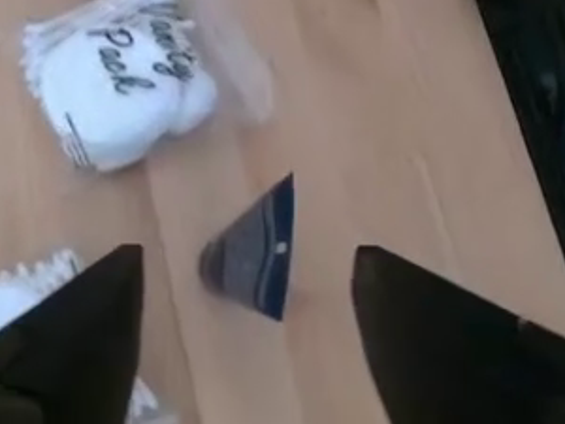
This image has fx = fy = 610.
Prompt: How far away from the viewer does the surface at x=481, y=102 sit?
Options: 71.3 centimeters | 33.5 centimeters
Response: 33.5 centimeters

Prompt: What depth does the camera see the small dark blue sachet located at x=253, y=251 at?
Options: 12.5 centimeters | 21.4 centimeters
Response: 21.4 centimeters

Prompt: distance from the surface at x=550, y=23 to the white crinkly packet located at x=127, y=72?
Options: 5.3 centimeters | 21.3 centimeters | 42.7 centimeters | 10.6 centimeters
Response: 21.3 centimeters

